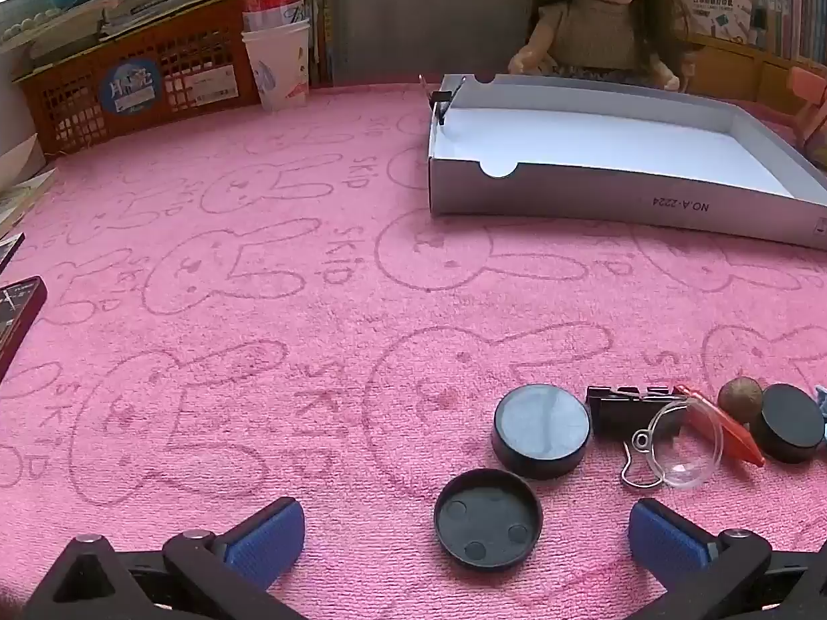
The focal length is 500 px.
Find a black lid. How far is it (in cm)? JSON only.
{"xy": [489, 515], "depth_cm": 15.4}
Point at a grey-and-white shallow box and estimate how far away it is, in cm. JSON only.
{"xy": [547, 147], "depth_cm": 35.7}
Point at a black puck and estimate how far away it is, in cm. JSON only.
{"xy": [789, 425], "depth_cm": 17.0}
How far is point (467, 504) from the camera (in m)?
0.156
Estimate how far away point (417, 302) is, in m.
0.228
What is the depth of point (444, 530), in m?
0.150
